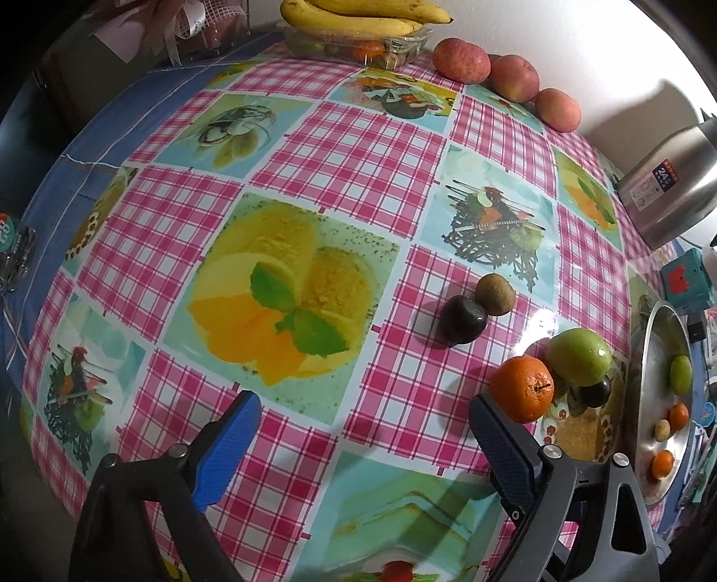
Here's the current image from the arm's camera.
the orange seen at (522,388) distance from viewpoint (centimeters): 12.0
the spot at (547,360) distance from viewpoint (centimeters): 15.1
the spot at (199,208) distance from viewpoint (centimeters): 15.8
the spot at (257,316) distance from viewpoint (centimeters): 14.4
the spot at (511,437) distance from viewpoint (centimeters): 7.8
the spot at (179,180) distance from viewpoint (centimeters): 16.1
